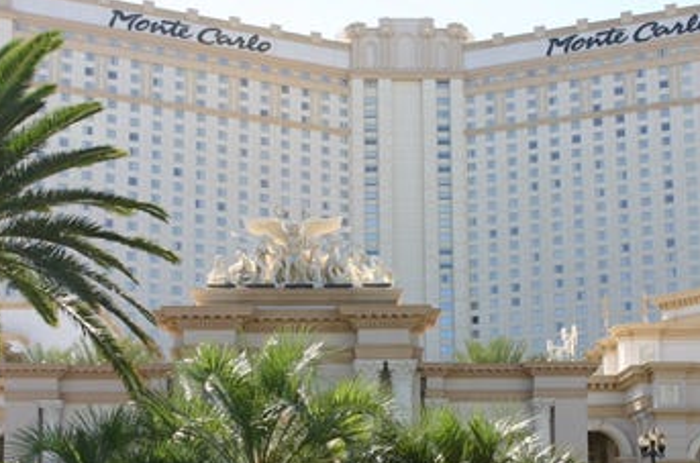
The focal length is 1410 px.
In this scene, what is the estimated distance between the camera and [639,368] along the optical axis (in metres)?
60.6

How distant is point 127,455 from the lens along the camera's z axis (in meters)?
22.2

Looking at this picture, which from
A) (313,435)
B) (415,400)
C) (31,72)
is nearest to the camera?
(313,435)

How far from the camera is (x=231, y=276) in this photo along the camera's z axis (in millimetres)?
53989

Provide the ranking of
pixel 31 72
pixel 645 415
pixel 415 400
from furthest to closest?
pixel 645 415
pixel 415 400
pixel 31 72

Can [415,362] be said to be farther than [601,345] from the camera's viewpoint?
No

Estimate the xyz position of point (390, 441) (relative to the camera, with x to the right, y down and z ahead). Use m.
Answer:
(0.65, 3.33, 22.21)

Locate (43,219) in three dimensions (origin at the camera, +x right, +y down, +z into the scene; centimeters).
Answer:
(-558, -22, 2602)

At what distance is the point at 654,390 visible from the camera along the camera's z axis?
60.2 m

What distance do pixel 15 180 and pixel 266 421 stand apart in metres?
6.77

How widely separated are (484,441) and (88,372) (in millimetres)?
35968

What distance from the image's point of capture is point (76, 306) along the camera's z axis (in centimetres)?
2706

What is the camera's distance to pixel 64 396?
181 ft

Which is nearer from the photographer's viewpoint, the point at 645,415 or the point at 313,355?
the point at 313,355

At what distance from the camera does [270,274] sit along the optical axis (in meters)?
53.7

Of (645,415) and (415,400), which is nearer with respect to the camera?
(415,400)

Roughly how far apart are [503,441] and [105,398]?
35698 millimetres

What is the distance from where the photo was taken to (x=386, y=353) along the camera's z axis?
2004 inches

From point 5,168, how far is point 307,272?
28.9 m

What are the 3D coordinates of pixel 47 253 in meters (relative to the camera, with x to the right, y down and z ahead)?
(-5.50, 0.42, 25.96)

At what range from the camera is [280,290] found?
173ft

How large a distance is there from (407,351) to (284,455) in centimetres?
2834

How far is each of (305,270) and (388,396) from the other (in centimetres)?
2971
